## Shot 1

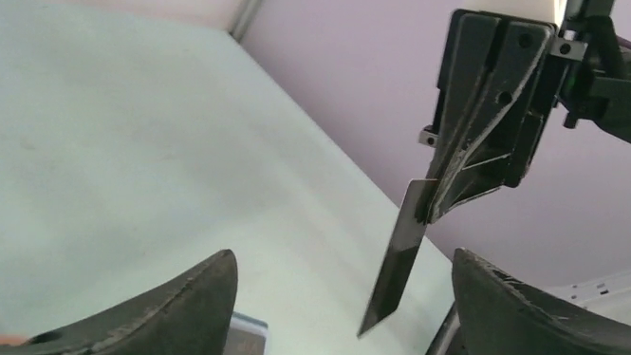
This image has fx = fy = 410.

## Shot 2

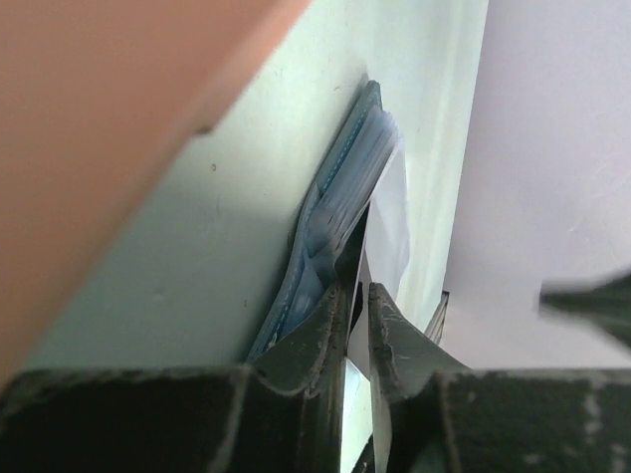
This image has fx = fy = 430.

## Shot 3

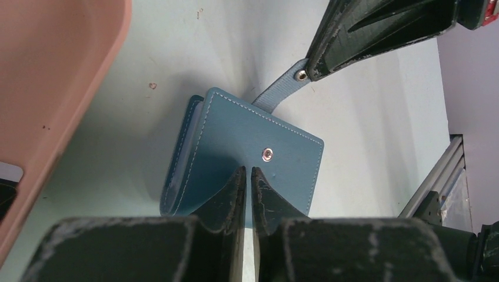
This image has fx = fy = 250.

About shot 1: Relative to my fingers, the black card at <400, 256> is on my right.
